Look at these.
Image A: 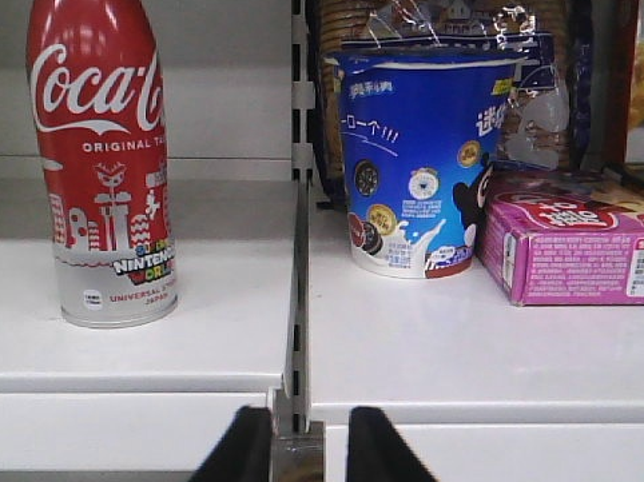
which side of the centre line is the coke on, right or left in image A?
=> Left.
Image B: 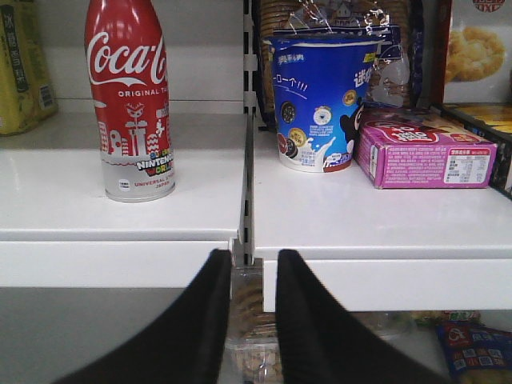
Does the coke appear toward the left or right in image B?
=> Left.
